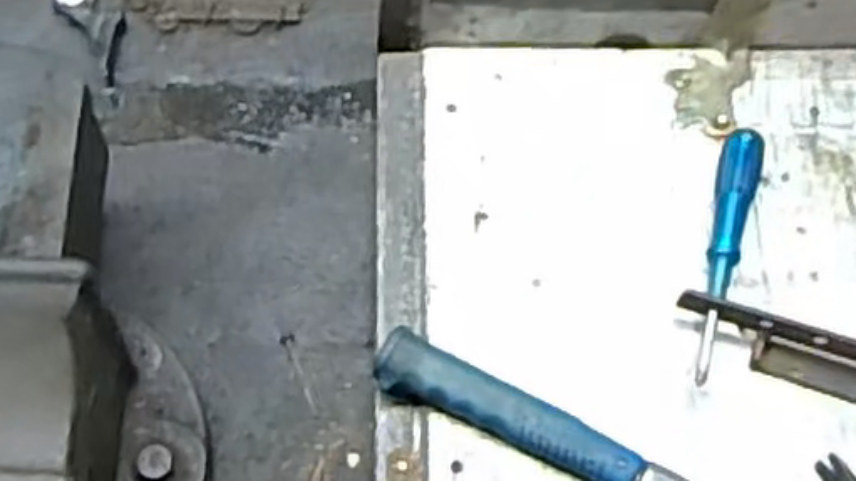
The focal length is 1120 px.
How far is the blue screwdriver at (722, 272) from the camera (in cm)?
73.9
